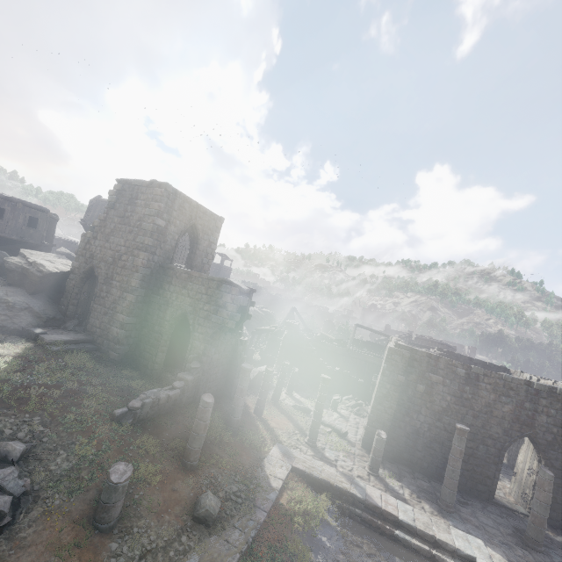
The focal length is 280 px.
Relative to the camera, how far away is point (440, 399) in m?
16.7

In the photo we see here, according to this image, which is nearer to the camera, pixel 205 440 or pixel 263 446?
pixel 205 440

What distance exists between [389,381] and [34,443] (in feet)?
54.9

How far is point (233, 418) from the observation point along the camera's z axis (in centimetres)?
1380

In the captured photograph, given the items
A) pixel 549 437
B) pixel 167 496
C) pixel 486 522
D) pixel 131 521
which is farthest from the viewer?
pixel 549 437

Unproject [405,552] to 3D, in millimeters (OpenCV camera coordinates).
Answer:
(4650, 10171, 10516)

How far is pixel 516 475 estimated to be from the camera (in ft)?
53.2

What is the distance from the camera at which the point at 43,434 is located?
358 inches

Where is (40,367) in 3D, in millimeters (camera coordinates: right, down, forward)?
(-9989, 3598, 11688)

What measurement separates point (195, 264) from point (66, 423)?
39.1 ft

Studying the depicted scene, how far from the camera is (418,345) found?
35781 mm

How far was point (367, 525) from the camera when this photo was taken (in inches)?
448

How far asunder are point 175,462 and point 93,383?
517 cm

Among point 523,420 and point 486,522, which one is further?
point 523,420

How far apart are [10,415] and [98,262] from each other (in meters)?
10.1

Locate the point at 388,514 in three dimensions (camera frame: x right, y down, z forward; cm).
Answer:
(445, 965, 1163)

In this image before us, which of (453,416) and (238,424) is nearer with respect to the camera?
(238,424)

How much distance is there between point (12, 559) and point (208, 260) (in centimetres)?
1666

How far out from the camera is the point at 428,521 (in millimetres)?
11742

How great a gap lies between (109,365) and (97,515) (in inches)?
350

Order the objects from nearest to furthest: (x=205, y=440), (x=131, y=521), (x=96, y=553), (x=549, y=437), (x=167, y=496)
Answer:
(x=96, y=553)
(x=131, y=521)
(x=167, y=496)
(x=205, y=440)
(x=549, y=437)

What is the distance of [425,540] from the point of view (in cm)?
1109

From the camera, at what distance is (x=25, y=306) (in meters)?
16.1
